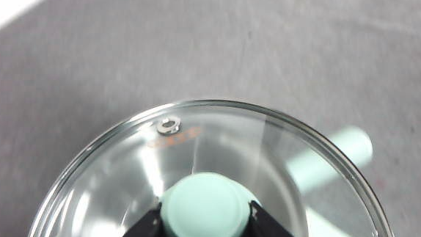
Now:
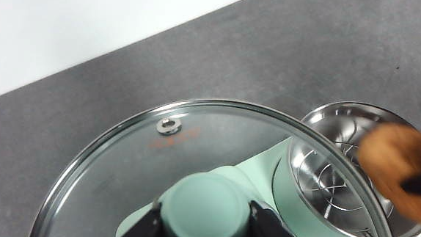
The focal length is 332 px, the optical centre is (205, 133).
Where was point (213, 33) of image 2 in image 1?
[5, 55]
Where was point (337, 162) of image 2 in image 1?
moved
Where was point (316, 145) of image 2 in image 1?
moved
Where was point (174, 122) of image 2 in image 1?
moved
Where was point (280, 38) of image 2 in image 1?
[99, 37]
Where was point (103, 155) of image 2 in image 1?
moved
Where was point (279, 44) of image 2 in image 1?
[99, 45]
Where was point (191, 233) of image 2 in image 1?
moved
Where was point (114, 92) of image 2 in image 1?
out of view
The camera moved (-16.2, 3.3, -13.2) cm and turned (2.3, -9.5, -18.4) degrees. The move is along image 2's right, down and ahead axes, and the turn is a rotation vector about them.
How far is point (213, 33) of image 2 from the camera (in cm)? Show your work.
Match in image 1: (5, 55)
Lens distortion: small
With the camera's turn undone = (5, 55) rotated by (-2.3, 9.5, 18.4) degrees = (104, 28)
Disparity in x = 104 - 213 = -109 px
Pixels from centre = 104 - 205 = -101 px
Depth = (focal length * move right - pixels from centre * move ahead) / disparity = (332 * (-16.2) - (-101) * (-13.2)) / (-109) = (-5378.4 - 1333.2) / (-109) = -6711.6 / (-109) = 61.6 cm
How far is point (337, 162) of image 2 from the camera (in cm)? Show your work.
Match in image 1: it moved, so can't triangulate
Depth ~ 17.0 cm
